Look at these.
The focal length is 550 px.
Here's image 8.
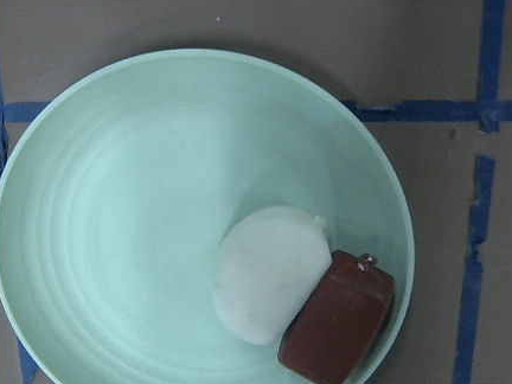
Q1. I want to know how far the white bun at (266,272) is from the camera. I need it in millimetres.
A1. 254

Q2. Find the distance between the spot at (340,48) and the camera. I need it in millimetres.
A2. 251

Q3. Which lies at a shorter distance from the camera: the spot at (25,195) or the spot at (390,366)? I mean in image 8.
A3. spot at (25,195)

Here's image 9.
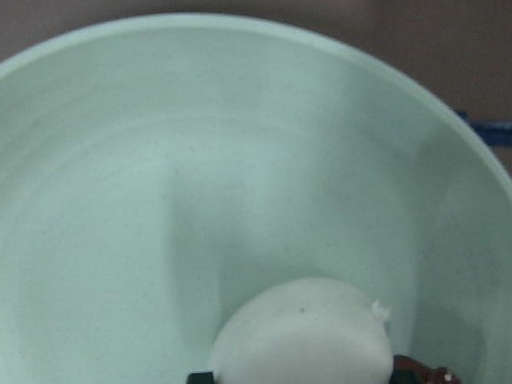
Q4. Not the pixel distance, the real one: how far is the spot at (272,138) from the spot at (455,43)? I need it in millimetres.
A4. 58

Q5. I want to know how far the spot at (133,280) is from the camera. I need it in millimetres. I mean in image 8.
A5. 281

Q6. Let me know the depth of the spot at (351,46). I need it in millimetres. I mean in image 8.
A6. 250

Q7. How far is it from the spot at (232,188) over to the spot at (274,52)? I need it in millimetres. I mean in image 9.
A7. 44

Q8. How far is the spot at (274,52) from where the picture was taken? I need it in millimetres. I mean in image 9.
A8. 138

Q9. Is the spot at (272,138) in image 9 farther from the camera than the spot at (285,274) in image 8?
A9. no

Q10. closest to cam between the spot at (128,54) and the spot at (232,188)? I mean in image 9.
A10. spot at (128,54)

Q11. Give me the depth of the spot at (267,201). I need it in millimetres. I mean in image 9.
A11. 165

